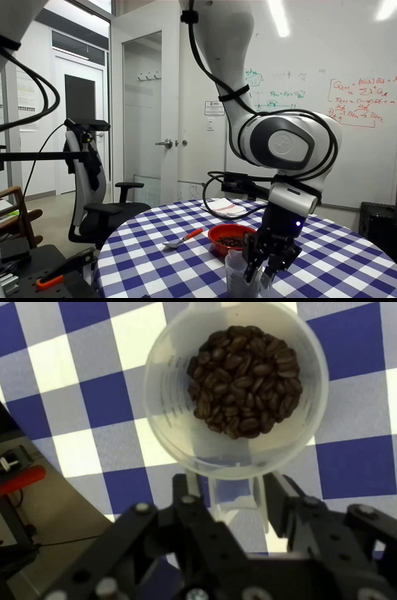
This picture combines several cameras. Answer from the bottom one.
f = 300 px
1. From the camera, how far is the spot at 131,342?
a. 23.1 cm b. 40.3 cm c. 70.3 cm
a
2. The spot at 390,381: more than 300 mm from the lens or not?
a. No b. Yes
a
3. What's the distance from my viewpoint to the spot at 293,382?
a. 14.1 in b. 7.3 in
b
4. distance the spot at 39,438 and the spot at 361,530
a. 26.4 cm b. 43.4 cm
a
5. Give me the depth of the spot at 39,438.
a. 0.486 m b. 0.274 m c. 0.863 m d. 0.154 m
b
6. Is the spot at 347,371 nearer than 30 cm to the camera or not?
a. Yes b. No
a
